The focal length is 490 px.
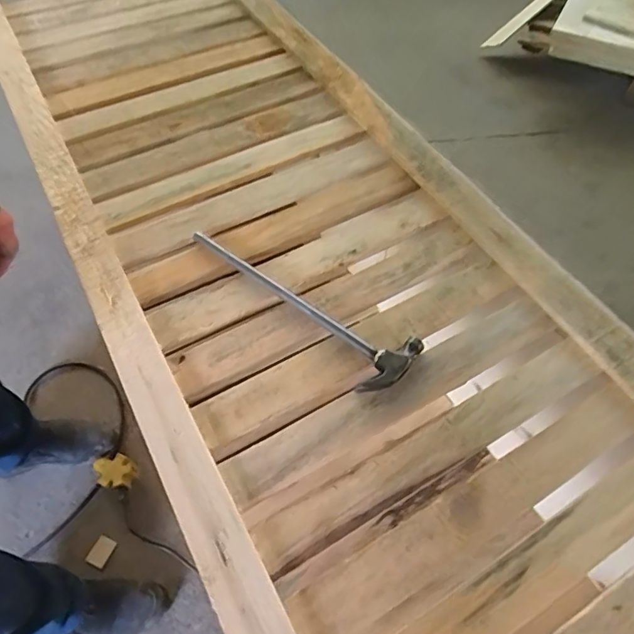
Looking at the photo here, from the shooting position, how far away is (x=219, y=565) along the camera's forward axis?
20.00 inches

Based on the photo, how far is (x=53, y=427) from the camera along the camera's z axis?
107.3 cm

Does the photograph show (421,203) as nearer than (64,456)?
Yes

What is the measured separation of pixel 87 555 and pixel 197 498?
627mm

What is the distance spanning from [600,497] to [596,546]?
0.056m

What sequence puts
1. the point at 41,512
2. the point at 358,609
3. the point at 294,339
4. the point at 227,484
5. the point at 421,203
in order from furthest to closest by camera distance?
the point at 41,512
the point at 421,203
the point at 294,339
the point at 227,484
the point at 358,609

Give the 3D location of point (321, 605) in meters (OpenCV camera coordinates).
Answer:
(0.004, 0.297, 0.505)

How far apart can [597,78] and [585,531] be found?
2421 millimetres

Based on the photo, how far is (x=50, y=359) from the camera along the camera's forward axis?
1241 mm

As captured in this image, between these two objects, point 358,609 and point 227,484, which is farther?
point 227,484

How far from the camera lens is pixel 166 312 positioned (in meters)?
0.678

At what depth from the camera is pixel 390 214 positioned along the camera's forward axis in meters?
0.825

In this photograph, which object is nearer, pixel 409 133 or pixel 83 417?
pixel 409 133

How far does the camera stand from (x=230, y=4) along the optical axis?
114.7 cm

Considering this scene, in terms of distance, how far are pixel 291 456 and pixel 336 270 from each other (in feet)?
0.941

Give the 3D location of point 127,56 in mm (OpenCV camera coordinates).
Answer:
(-409, -563, 1060)

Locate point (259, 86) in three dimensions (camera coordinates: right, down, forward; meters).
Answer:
(-0.115, -0.461, 0.983)

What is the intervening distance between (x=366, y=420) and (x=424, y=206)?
396 mm

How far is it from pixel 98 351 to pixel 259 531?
87.4 cm

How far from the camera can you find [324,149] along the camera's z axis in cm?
88.2

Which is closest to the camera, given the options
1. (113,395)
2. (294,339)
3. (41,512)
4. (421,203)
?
(294,339)

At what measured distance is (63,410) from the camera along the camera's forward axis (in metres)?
1.155

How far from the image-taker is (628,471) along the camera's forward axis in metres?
0.587
